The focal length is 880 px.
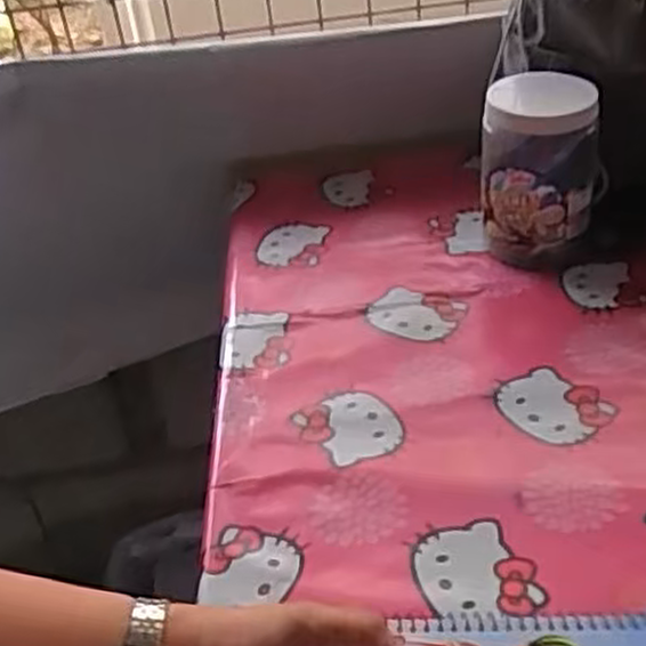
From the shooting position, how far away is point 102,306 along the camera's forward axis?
3.656 feet

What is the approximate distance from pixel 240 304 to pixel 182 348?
0.343 m

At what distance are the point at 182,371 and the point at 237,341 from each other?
0.405m

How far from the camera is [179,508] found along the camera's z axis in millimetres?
1215

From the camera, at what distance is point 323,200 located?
0.966 metres

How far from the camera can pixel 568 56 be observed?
0.784 m

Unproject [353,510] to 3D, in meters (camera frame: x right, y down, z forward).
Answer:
(0.021, 0.131, 0.620)

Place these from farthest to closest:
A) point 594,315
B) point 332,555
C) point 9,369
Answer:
point 9,369
point 594,315
point 332,555

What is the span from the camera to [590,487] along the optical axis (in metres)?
0.614

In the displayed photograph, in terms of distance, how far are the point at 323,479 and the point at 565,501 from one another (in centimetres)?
17.1

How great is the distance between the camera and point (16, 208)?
3.432ft

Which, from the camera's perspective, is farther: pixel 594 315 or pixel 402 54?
pixel 402 54

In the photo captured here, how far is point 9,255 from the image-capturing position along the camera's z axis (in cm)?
107.0

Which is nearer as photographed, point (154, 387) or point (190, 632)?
point (190, 632)

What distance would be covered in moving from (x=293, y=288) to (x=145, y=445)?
464mm

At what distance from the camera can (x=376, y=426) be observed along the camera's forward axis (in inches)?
26.79

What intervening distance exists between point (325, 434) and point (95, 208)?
20.48 inches

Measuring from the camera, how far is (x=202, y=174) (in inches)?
40.77

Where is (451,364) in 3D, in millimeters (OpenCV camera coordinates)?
(106, 34, 729)

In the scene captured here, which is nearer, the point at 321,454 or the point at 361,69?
the point at 321,454

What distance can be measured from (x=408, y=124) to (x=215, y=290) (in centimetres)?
32.1

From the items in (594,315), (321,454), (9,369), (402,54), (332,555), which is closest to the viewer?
(332,555)

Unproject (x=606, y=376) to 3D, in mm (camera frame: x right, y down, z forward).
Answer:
(224, 42, 695)
